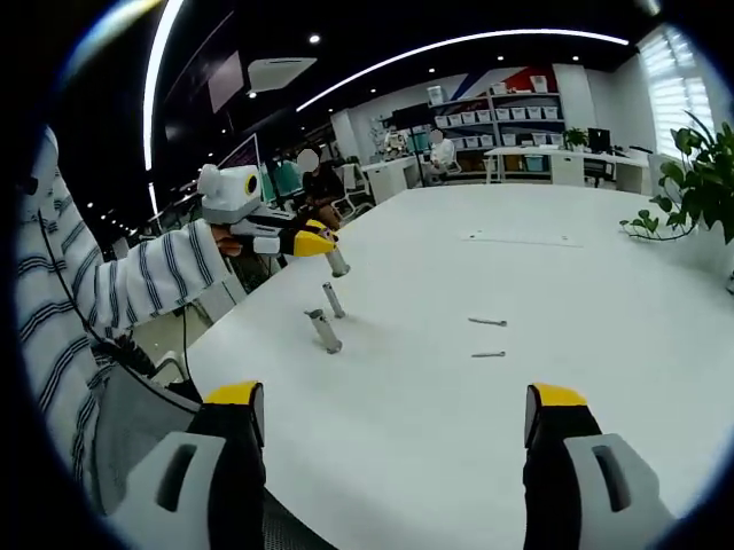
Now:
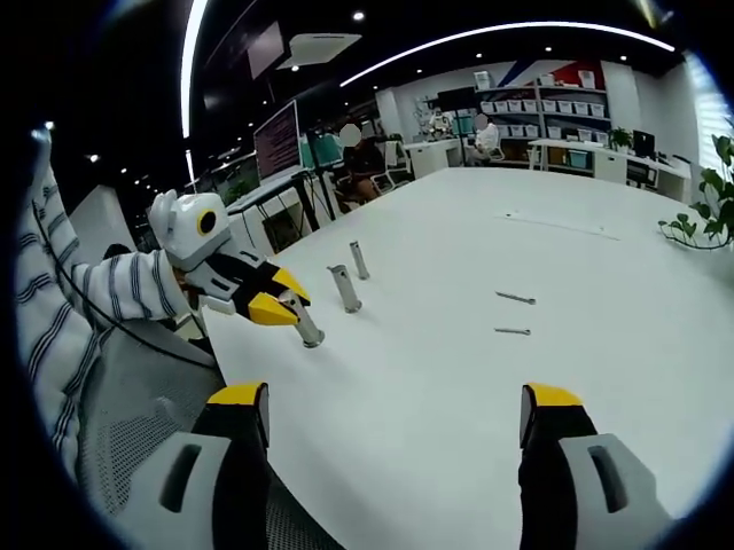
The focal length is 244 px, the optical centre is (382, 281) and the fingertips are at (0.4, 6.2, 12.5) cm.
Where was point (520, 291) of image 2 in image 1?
[491, 315]
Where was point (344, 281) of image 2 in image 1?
[323, 325]
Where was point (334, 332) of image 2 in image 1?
[317, 375]
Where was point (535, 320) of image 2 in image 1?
[509, 339]
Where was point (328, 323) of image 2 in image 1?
[311, 366]
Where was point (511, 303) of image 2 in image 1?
[484, 327]
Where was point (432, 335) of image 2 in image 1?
[414, 367]
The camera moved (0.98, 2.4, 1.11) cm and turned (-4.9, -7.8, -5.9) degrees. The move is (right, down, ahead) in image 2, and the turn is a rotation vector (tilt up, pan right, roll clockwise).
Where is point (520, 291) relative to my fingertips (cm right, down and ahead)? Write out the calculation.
Same point in image 1: (491, 315)
Lens distortion: too large to triangulate
Depth by eye ~ 27.5 cm
Right of the camera ~ 17.4 cm
Down from the camera ~ 1.3 cm
Offset = (right, down, depth) - fingertips = (17.4, 1.3, 27.5) - (0.4, 6.2, 12.5) = (17.0, -4.9, 15.0) cm
Is that point where the fingertips would close? no
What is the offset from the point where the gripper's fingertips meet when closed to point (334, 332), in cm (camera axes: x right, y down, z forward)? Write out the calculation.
Same point in image 1: (317, 375)
Lens distortion: too large to triangulate
Depth by eye ~ 30.0 cm
Right of the camera ~ -6.1 cm
Down from the camera ~ 6.6 cm
Offset = (right, down, depth) - fingertips = (-6.1, 6.6, 30.0) - (0.4, 6.2, 12.5) = (-6.5, 0.4, 17.5) cm
Is that point where the fingertips would close? no
